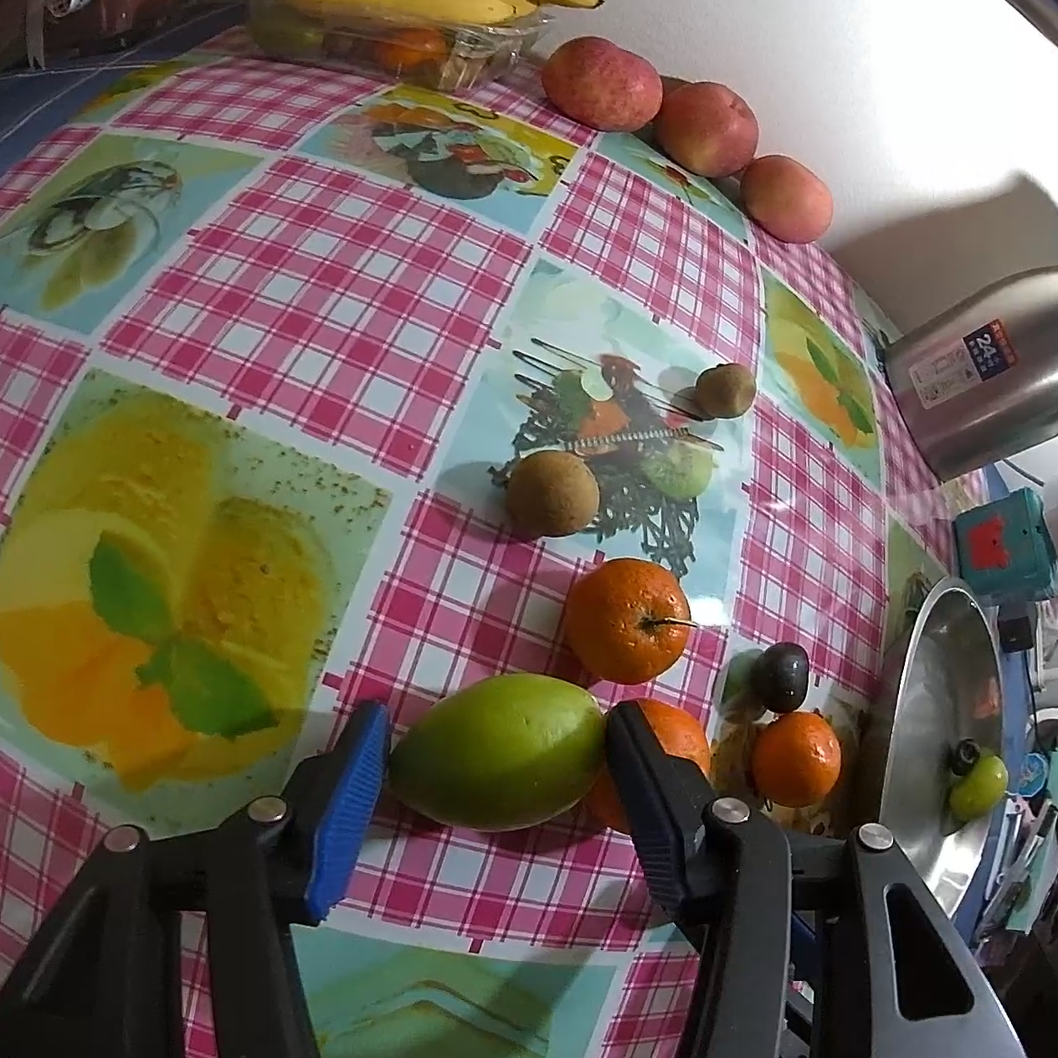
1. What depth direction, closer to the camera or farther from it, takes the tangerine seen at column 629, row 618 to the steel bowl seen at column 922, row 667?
Farther.
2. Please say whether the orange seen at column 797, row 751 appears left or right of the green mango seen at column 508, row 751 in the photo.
Right.
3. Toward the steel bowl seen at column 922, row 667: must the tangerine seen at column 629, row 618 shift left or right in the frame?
Right.
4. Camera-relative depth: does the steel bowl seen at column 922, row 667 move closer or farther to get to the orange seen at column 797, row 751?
Closer.
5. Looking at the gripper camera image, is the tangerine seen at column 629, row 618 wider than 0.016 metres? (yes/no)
Yes.
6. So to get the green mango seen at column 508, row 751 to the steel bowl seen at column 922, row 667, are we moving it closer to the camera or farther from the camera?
Farther.
